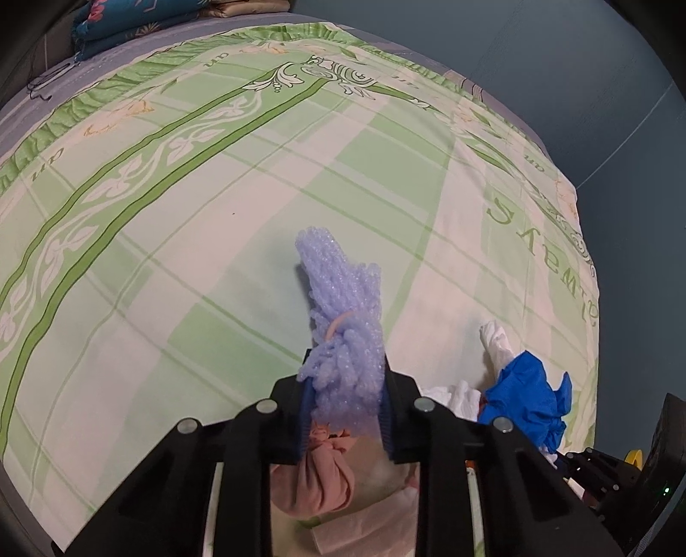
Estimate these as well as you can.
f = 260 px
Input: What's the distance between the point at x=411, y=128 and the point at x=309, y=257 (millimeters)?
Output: 302 millimeters
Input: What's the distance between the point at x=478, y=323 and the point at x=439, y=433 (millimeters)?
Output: 177 millimeters
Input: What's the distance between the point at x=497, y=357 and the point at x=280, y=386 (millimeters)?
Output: 166 millimeters
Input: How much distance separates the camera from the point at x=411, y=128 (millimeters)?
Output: 328 millimeters
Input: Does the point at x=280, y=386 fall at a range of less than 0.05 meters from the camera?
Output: no
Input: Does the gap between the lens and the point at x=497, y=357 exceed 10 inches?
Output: no
